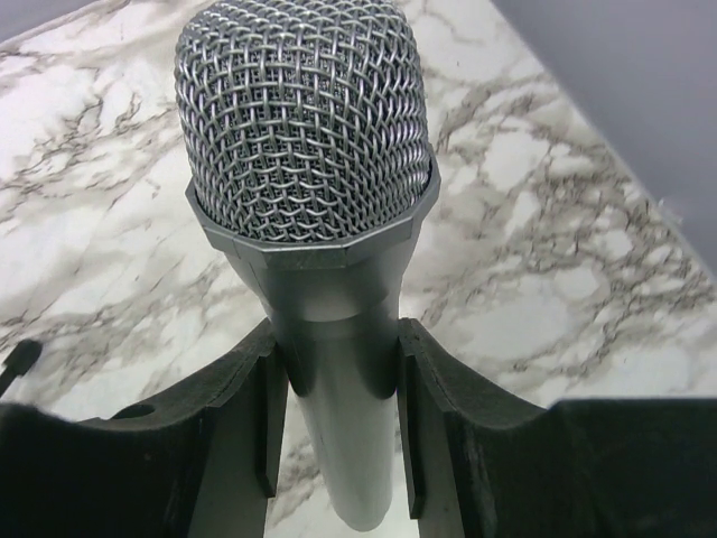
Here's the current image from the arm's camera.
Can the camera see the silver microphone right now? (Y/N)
Y.
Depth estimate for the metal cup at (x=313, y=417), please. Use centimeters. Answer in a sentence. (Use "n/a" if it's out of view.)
n/a
